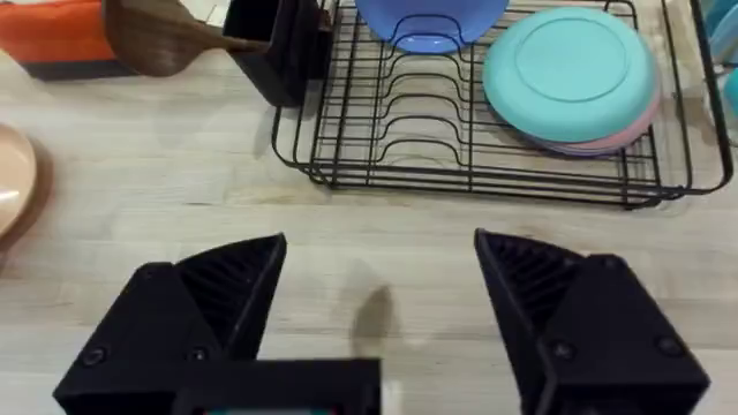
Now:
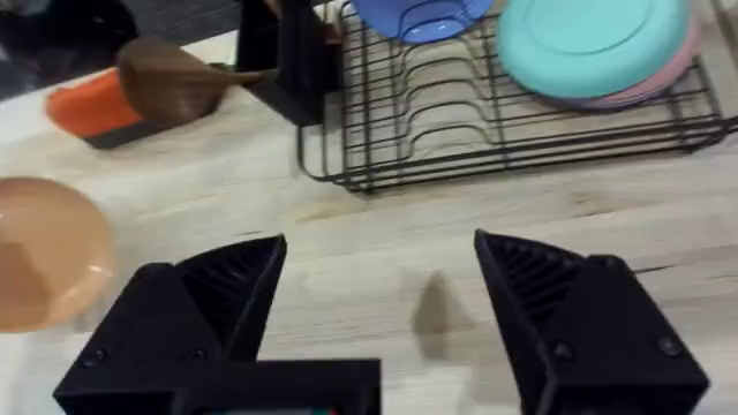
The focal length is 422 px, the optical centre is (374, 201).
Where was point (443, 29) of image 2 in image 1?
[436, 44]
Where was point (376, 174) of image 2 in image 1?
[344, 171]
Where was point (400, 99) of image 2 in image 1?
[381, 102]
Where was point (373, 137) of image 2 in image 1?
[346, 133]
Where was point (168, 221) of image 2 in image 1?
[108, 174]
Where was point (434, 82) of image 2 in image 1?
[417, 93]
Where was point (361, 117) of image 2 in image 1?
[339, 110]
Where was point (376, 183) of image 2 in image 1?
[341, 180]
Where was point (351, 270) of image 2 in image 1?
[300, 261]
